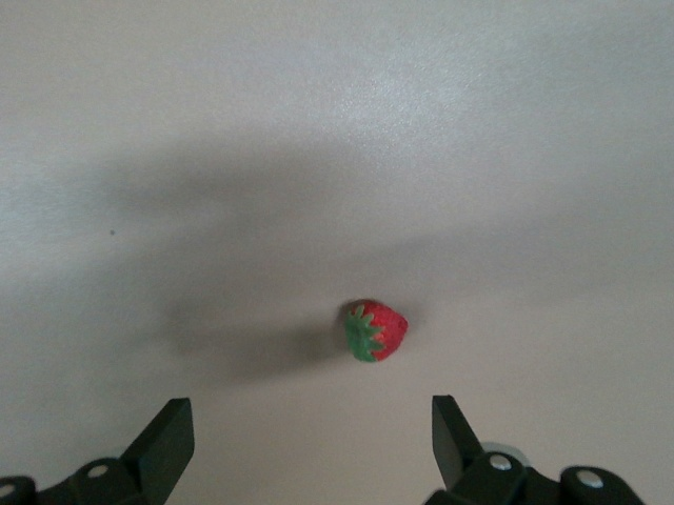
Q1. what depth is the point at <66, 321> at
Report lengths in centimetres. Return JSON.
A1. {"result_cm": 22.5}

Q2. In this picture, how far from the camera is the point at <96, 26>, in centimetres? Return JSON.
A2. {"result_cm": 18.7}

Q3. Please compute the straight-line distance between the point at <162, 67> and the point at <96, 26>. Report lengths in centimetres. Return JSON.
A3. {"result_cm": 3.3}

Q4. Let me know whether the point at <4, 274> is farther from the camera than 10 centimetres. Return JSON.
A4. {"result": true}

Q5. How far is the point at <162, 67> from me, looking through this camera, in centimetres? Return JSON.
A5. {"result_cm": 19.4}

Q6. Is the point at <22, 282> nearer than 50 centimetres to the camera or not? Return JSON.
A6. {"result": true}

